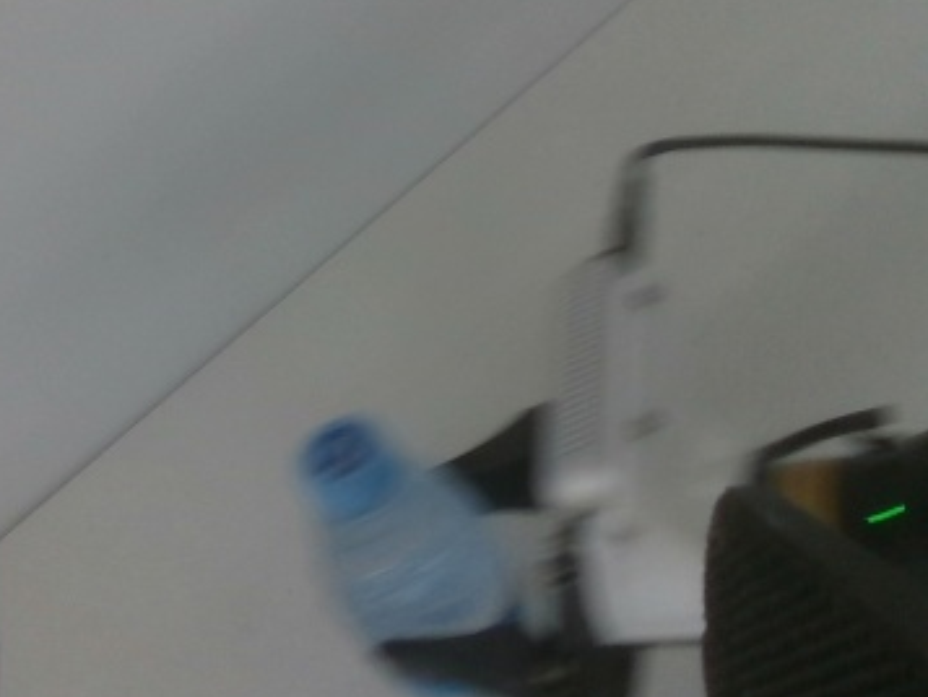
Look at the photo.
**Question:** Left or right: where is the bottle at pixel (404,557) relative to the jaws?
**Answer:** I'm going with right.

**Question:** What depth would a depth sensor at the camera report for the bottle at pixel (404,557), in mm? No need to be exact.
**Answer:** Around 360 mm.

